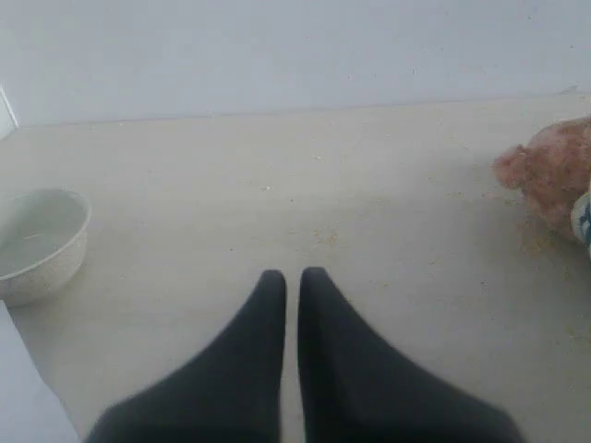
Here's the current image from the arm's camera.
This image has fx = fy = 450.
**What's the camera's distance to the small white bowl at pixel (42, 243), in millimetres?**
The small white bowl at pixel (42, 243) sits about 444 mm away.

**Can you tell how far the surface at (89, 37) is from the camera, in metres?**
0.645 m or so.

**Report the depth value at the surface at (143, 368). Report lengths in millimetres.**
321 mm from the camera.

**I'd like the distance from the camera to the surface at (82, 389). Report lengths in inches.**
12.2 in or so.

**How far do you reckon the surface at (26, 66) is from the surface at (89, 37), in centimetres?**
About 11.0 cm.

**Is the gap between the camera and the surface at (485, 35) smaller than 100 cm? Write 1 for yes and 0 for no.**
1

